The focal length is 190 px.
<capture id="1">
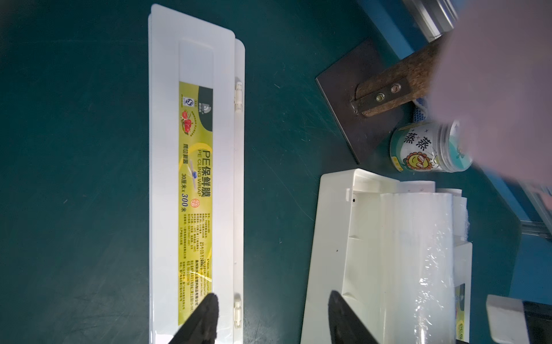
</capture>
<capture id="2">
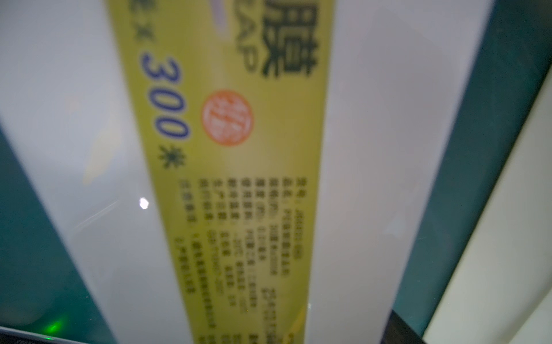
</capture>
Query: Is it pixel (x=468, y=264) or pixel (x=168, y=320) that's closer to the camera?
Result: pixel (x=168, y=320)
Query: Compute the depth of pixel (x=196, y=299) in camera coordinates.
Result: approximately 5.1 cm
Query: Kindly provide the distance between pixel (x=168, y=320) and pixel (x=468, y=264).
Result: approximately 21.4 cm
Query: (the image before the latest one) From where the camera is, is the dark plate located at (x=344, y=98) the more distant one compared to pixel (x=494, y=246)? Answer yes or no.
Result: no
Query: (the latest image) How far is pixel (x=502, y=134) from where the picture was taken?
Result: approximately 12.4 cm
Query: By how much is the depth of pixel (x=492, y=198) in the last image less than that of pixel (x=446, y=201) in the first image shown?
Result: 5.4 cm
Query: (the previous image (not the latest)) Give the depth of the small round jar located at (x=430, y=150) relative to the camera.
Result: approximately 28.4 cm
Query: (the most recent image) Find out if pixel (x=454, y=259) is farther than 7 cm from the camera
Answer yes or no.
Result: yes
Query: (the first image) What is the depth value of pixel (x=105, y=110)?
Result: approximately 17.8 cm
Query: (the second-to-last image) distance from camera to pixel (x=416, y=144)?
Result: approximately 29.9 cm
